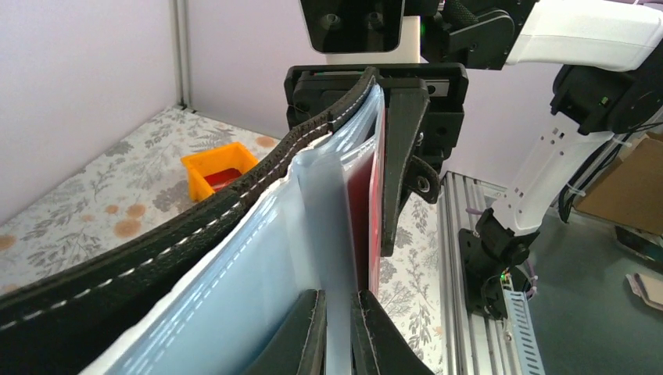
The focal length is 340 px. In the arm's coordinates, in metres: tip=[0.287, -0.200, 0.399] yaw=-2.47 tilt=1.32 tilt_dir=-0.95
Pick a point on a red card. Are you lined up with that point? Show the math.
Red card: pixel (366, 211)
Spot straight below the gripper: below the picture
Error right in the picture ≈ 0.007 m
Error up in the picture ≈ 0.028 m
Picture right, in the arm's axes = (cos(yaw), sin(yaw)) = (cos(-2.47), sin(-2.47)) = (-0.783, -0.622)
Picture up, in the arm's axes = (-sin(yaw), cos(yaw)) = (0.622, -0.783)
Move = error right × picture right + error up × picture up = 0.007 × (-0.783, -0.622) + 0.028 × (0.622, -0.783) = (0.012, -0.026) m
New position = tip + move = (0.287, -0.200) + (0.012, -0.026) = (0.299, -0.226) m
Length of the move = √(0.012² + (-0.026)²) = 0.029 m
Lined up (within 0.02 m)? 0.029 ≥ 0.02, so no
